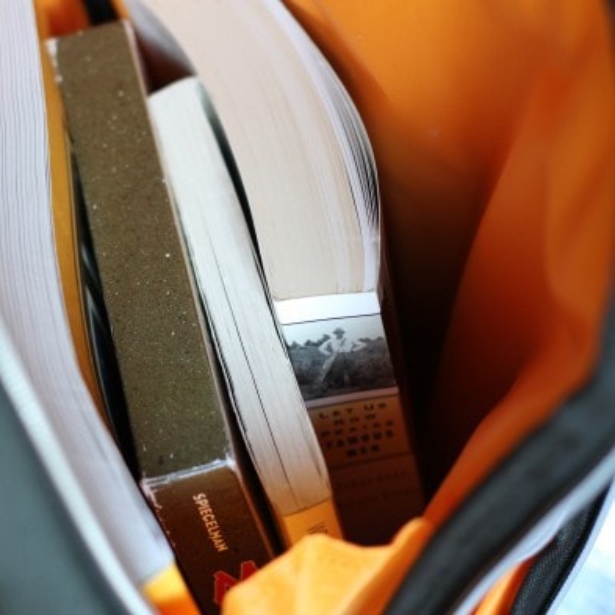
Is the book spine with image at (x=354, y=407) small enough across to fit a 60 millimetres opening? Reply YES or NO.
YES
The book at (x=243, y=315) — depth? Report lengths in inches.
20.2 inches
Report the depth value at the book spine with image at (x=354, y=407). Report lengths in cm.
52.2 centimetres
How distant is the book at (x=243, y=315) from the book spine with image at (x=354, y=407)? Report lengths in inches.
1.9 inches
